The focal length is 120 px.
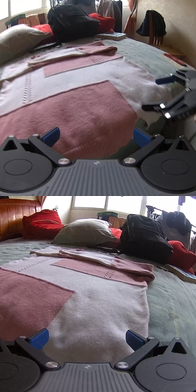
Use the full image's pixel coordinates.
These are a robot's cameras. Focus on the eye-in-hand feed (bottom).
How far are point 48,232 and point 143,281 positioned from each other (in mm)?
951

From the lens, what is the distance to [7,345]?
66 mm

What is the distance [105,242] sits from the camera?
2.487ft

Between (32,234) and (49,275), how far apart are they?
0.990 m

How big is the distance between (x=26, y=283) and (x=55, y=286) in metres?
0.068

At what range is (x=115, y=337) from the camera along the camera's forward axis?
0.159 m

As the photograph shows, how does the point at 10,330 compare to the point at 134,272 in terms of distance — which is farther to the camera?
the point at 134,272

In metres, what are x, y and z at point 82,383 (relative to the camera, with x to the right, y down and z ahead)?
(-0.006, 0.039, 0.042)

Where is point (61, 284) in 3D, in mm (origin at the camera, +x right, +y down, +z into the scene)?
(-77, -20, 247)

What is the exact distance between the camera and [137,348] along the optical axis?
0.100 metres

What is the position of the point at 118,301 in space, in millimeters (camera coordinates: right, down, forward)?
(38, 15, 228)

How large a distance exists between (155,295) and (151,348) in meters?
0.242

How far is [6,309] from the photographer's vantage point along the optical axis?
0.165m

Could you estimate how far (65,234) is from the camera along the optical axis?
759 mm

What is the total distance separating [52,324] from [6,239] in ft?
4.755

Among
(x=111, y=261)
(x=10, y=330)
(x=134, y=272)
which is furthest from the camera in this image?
(x=111, y=261)

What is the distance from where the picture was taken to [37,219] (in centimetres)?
95.8

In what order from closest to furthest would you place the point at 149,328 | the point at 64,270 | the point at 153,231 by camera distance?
the point at 149,328, the point at 64,270, the point at 153,231

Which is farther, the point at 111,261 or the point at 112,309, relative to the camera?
the point at 111,261

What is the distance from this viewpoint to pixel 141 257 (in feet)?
2.332

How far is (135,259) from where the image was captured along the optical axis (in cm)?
64.6

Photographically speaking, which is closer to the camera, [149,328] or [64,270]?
[149,328]

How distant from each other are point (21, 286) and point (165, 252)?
0.752m
